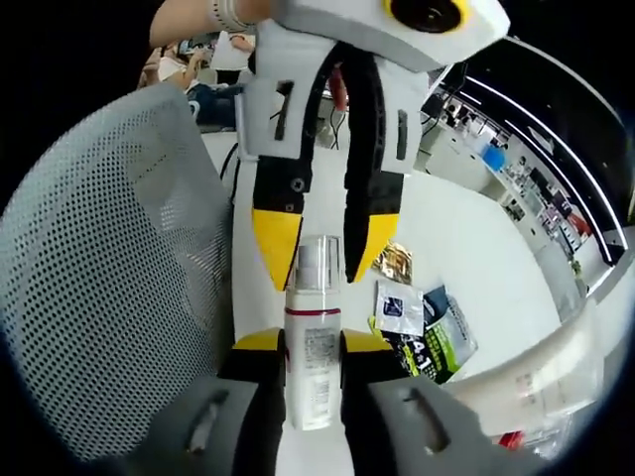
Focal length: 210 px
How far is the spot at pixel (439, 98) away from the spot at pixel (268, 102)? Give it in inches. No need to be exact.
~148 inches

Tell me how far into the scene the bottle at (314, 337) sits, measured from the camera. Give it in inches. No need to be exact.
~4 inches

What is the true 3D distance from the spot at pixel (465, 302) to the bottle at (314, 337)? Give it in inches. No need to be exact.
~11 inches

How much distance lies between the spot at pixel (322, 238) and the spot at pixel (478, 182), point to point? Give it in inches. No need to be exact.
~107 inches

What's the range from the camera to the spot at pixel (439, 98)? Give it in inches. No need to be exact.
~94 inches

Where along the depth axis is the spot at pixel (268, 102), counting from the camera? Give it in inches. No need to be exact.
~3 inches

